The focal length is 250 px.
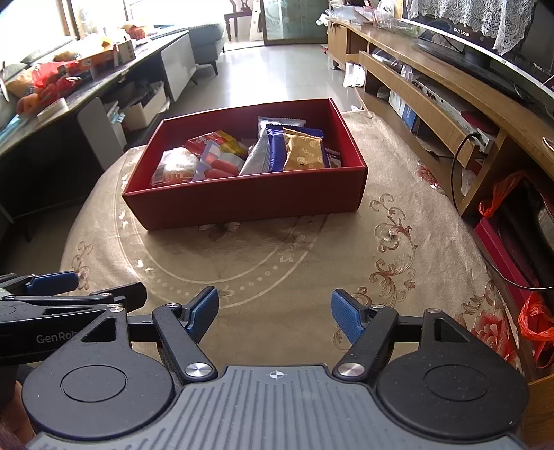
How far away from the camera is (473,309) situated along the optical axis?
21.4 cm

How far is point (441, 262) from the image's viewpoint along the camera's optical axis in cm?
25.3

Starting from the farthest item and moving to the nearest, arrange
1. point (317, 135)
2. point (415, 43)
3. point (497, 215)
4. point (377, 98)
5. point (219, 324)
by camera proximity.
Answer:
1. point (377, 98)
2. point (415, 43)
3. point (497, 215)
4. point (317, 135)
5. point (219, 324)

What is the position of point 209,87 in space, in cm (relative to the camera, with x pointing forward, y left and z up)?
(137.3, 41.2, 90.0)

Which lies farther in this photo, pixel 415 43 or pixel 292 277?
pixel 415 43

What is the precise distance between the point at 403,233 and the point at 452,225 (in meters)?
0.080

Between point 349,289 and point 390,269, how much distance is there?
0.174 feet

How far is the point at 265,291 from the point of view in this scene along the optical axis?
256mm

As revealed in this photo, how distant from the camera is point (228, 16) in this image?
7.718 ft

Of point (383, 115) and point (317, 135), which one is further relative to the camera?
point (383, 115)

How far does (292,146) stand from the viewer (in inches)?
10.99

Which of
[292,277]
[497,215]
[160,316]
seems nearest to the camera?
[160,316]

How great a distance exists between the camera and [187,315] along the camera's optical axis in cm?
9.2

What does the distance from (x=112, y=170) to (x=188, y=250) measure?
0.282m

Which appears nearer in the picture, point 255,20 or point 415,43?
point 415,43

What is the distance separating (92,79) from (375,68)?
97.9 cm

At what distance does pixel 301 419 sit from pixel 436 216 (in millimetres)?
327

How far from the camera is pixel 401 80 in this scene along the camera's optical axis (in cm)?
53.9

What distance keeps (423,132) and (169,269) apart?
0.771 m

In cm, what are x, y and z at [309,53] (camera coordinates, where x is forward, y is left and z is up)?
(180.6, -28.2, 154.1)

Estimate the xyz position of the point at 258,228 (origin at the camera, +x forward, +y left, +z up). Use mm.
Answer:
(304, 21, 6)

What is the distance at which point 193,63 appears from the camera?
1.294 m

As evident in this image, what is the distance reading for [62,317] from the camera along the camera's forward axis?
0.256 ft
